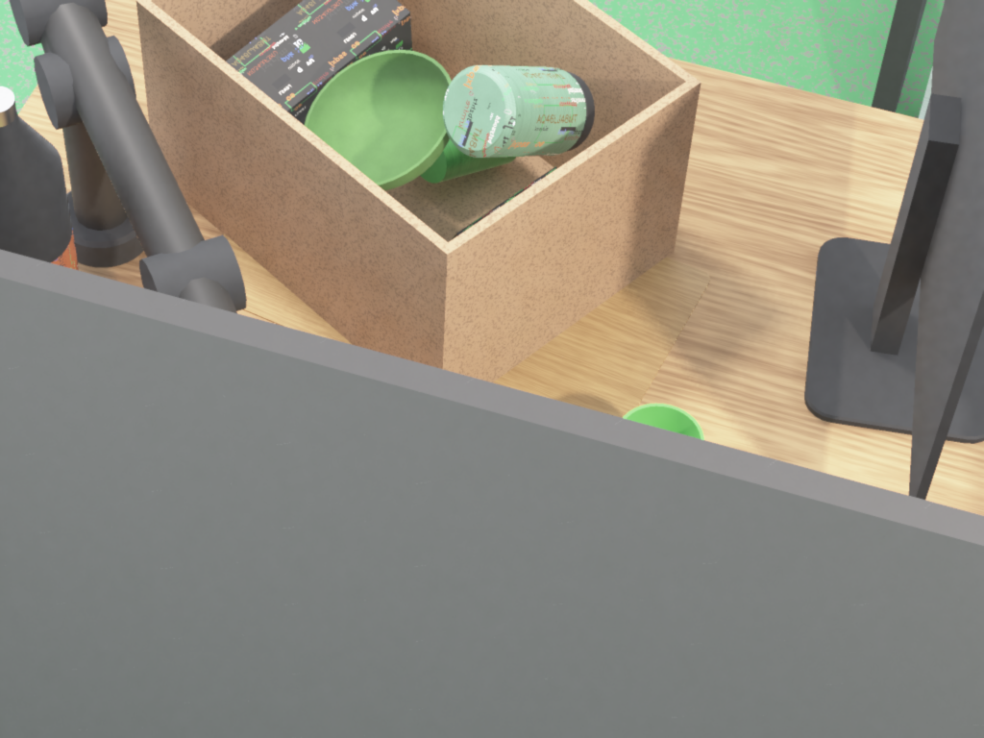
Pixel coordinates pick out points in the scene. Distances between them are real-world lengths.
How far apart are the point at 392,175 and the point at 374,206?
0.397 feet

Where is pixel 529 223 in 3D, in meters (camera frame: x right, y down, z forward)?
(0.032, -0.121, 1.864)

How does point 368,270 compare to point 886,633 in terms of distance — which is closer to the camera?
point 886,633

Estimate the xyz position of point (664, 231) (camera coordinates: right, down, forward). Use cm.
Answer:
(15.9, -12.7, 206.1)

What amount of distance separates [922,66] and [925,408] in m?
1.862

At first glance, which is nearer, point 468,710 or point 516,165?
point 468,710

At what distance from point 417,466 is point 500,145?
597 mm

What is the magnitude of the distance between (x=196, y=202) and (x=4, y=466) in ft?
2.199

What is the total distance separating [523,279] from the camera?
191.6 cm

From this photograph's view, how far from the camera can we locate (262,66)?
2.018 m

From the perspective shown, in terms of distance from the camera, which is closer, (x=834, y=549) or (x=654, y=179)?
(x=834, y=549)

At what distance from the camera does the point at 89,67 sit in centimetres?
189.3

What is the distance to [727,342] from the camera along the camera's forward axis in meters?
2.038

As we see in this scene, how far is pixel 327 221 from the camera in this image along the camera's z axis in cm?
192.2

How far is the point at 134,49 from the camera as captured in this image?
7.364ft

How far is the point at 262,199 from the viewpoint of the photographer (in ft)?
6.536

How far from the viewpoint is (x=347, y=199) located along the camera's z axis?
1873 millimetres
